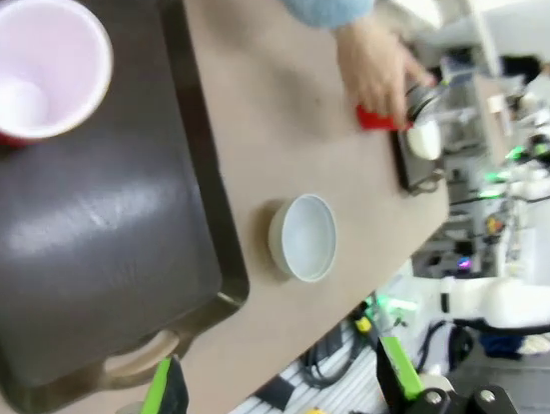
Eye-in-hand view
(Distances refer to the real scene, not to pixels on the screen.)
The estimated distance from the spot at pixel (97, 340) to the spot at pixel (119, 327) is 1.0 in.
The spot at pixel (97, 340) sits 11.8 in from the camera.
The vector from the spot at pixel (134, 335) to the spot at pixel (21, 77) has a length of 10.5 in.
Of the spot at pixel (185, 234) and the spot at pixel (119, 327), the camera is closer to the spot at pixel (119, 327).
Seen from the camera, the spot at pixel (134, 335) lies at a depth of 12.9 in.
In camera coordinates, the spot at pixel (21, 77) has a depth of 9.4 in.
